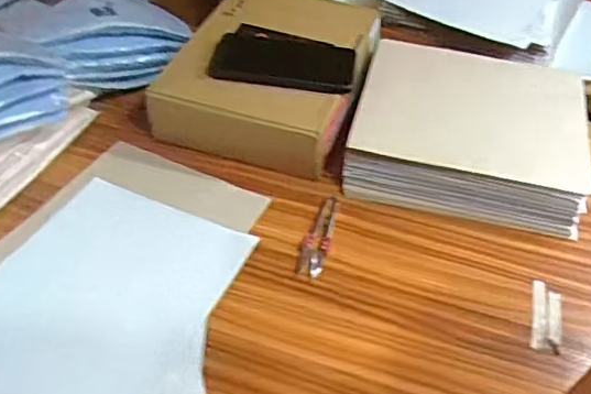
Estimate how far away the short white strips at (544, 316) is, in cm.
62.5
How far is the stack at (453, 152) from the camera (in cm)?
76.8
